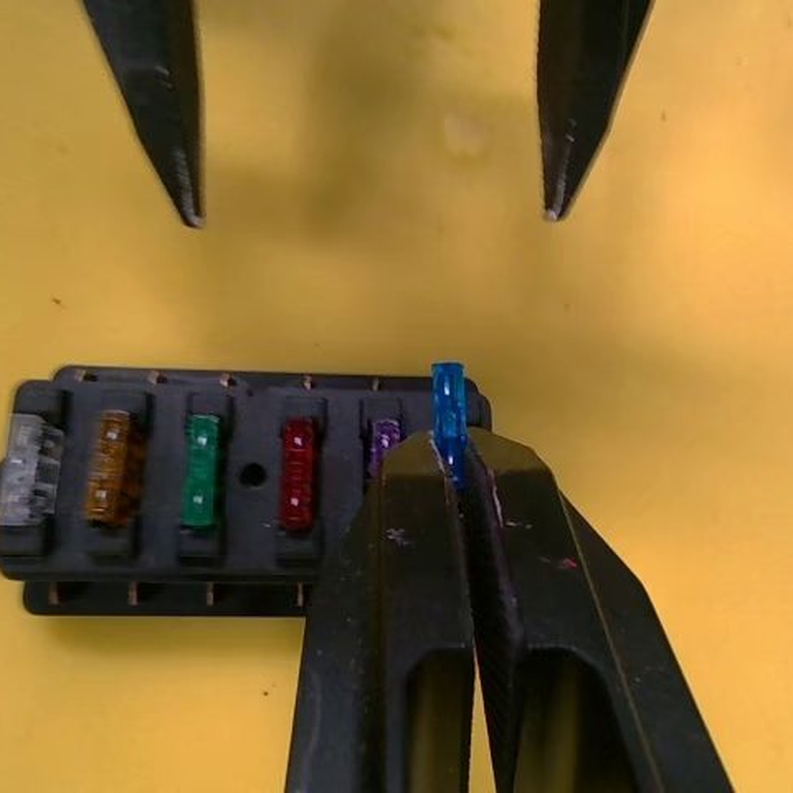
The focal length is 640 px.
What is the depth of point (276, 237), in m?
0.158
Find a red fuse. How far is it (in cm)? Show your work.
Location: (298, 438)
Edge pixels: (296, 531), (300, 419)
Span in the image = √((300 − 296)² + (531 − 419)²) = 112 px
Real span ≈ 2.1 cm
Depth = focal length × real span / span in the image = 640 × 2.1 / 112 = 12.0 cm
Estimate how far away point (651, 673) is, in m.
0.058
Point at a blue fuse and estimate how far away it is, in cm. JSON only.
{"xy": [448, 375], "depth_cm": 10.4}
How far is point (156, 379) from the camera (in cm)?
12.7
